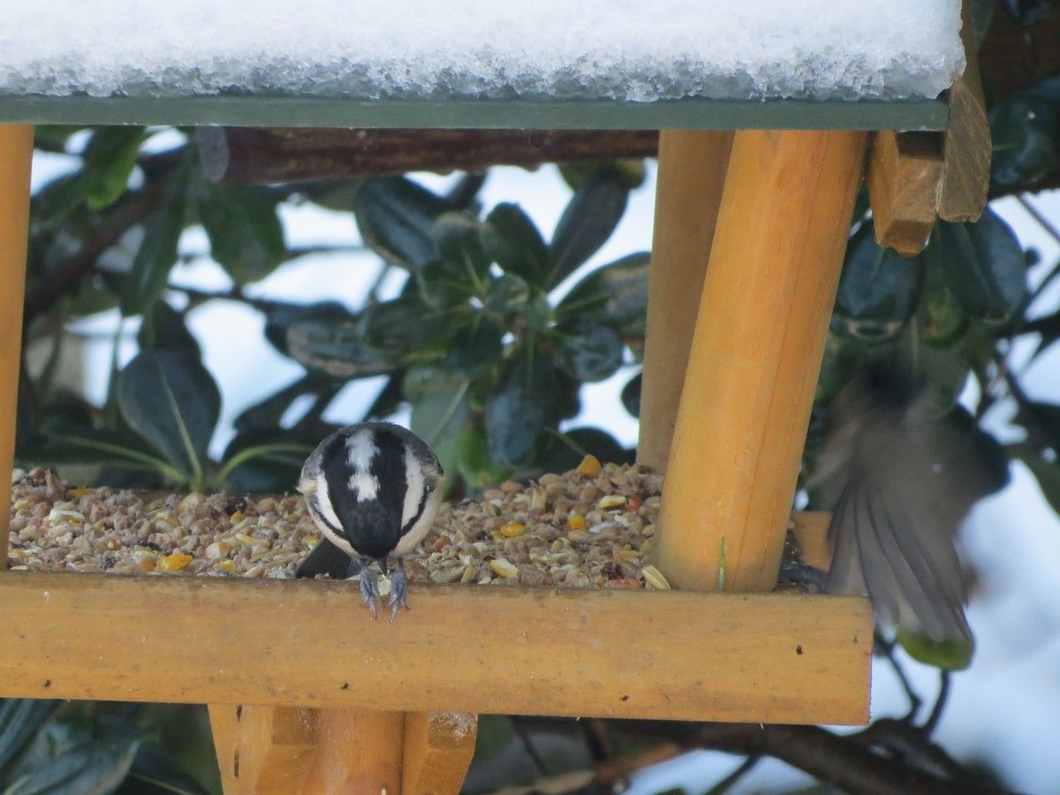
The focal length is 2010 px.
Input: Measure how far the green leaf located at 157,247 and the vertical wooden support located at 756,356 are from each other. I need it in centimeters. Leave out the unit.
Output: 37
Input: width check, the black and white bird vs 9cm: is it wider
Output: No
Input: Would you mind estimating how wide the vertical wooden support located at 756,356 is? I need it in centimeters. Leave out the unit.
Output: 4
Input: how big is the vertical wooden support located at 756,356 lengthwise
I need it in centimeters. Leave out the unit.
Output: 15
Input: Depth to the black and white bird, please. I need it in centimeters. Leave out the unit.
Output: 66
